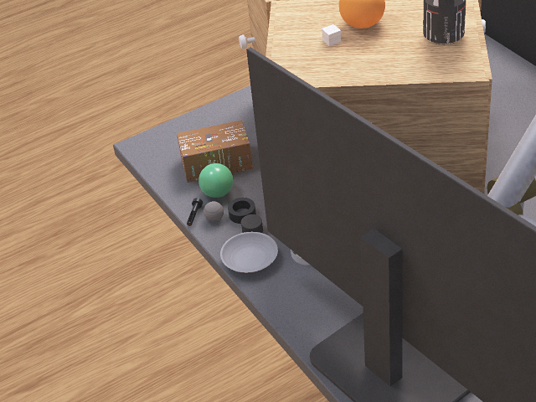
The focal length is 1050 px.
> From the camera's point of view, is the monitor at pixel (396, 253) more than 0.76m away? Write 1 for yes and 0 for no.
1
> between the ball at pixel (213, 211) and the point at (408, 311) which is further from camera
ball at pixel (213, 211)
> How far off is the point at (247, 383) from whoever took this picture? Report lengths in m. Digits only.
2.78
> Which sits closer to the camera, the bowl at pixel (249, 252) or the point at (388, 154), in this frame?
point at (388, 154)
